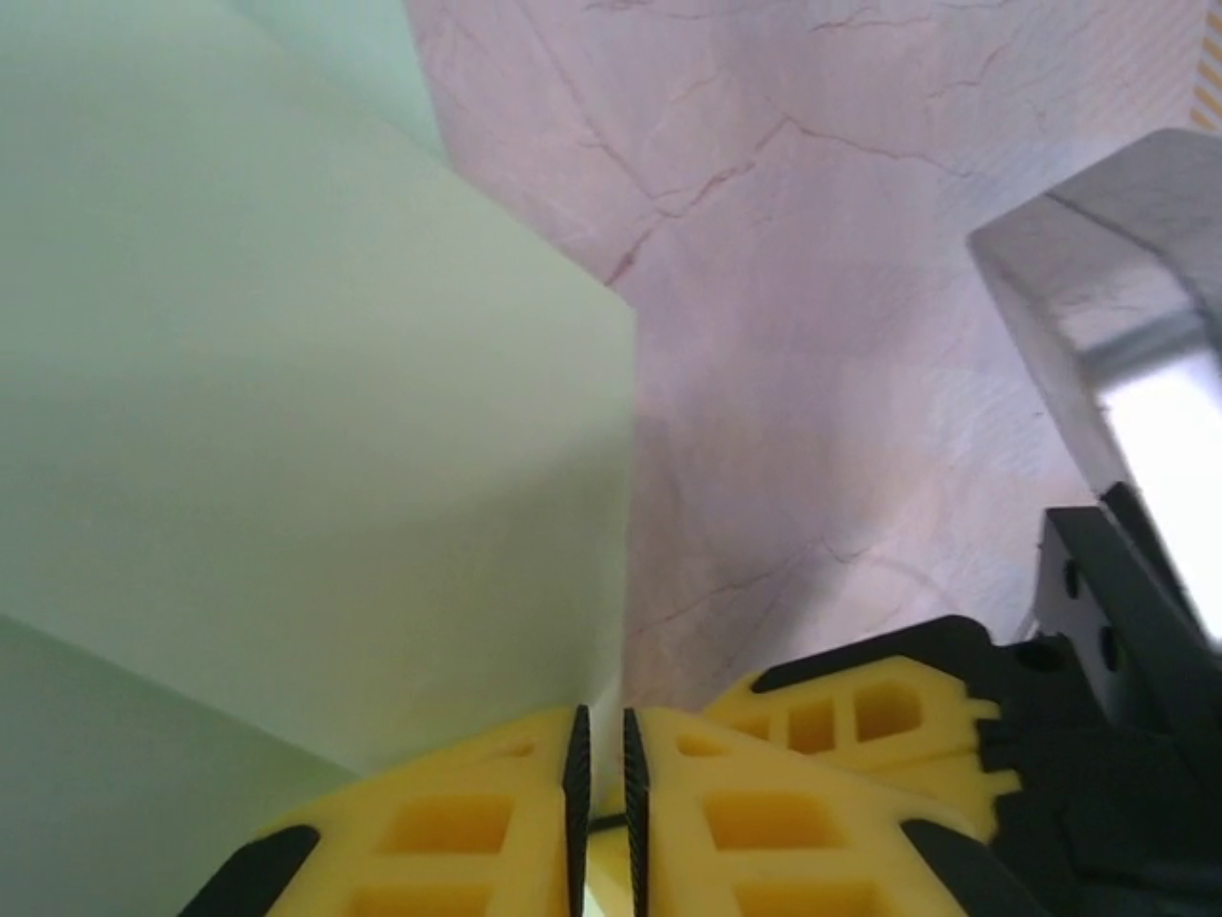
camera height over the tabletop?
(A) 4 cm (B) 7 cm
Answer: (B) 7 cm
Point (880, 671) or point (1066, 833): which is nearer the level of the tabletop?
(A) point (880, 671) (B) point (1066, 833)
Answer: (A) point (880, 671)
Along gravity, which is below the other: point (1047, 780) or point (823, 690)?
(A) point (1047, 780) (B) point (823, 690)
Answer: (B) point (823, 690)
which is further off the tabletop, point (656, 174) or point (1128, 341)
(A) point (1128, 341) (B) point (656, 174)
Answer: (A) point (1128, 341)
